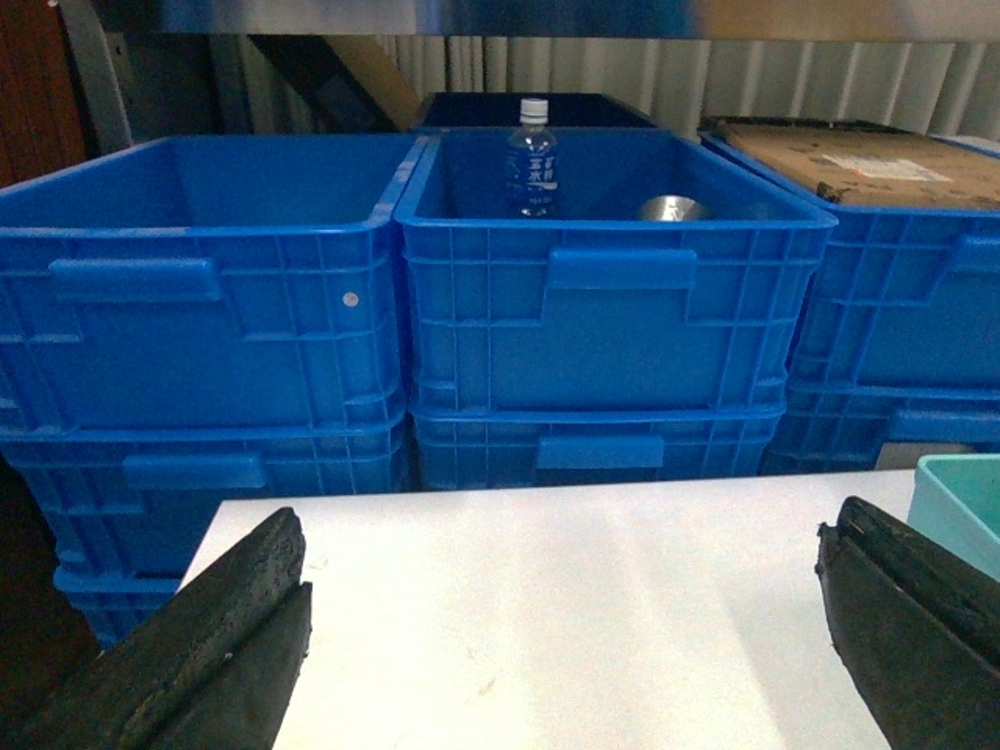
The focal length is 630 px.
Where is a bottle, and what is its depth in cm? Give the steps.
Location: (532, 155)
Opposite edges: (507, 158), (557, 158)
Size in pixels = 557 − 507 = 50 px
Physical size ≈ 5.7 cm
Depth = focal length × physical size / size in pixels = 630 × 5.7 / 50 = 71.8 cm
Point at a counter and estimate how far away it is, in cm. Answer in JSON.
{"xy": [547, 610], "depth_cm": 40.9}
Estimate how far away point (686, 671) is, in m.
0.370
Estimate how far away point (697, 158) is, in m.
0.715
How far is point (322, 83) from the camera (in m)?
1.137
